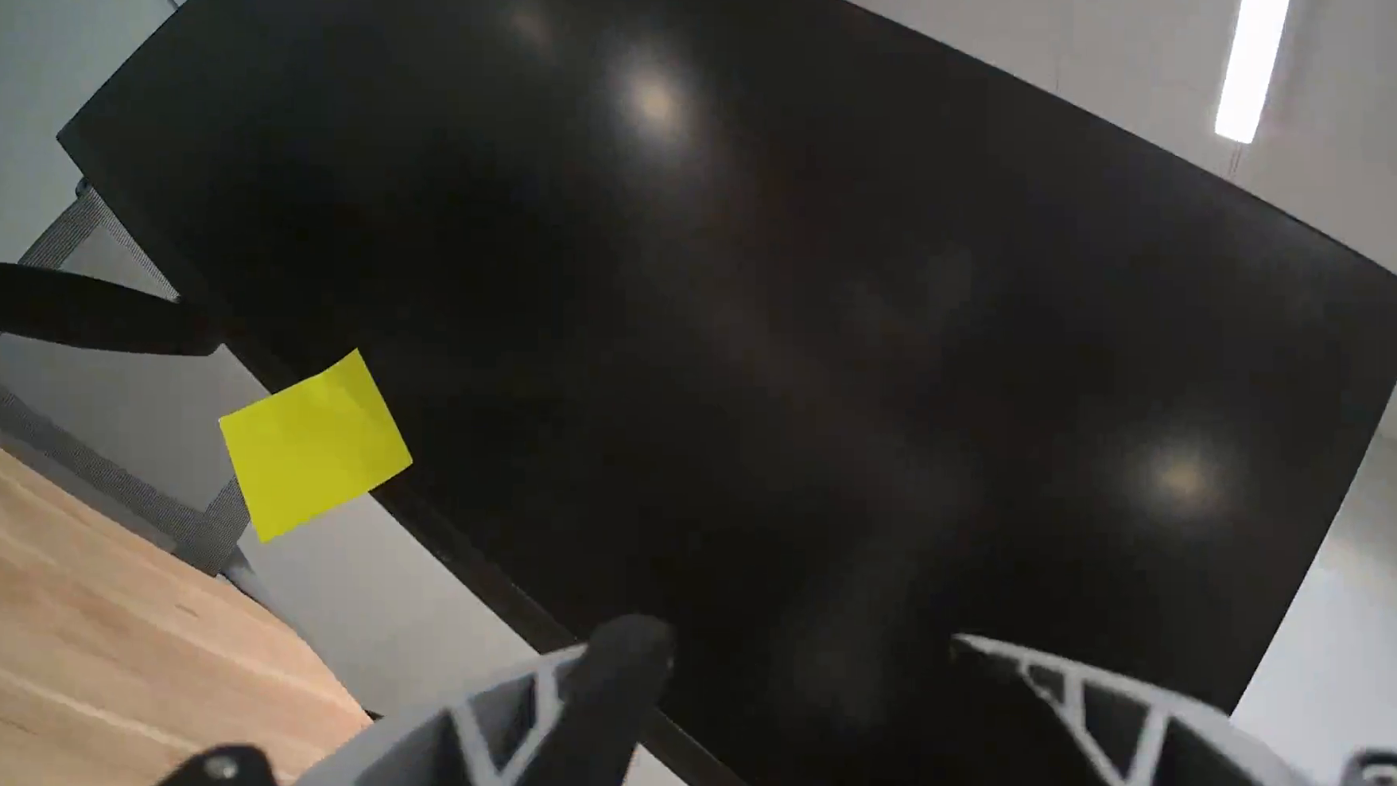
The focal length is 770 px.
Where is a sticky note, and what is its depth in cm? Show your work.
Pixel: (320, 440)
Edges: (240, 481), (386, 408)
Size in pixels = √((386 − 240)² + (481 − 408)²) = 163 px
Real size ≈ 7.6 cm
Distance = focal length × real size ÷ size in pixels = 770 × 7.6 ÷ 163 = 35.9 cm
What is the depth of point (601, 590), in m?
0.31
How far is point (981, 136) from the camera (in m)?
0.36
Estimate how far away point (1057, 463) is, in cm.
30.1
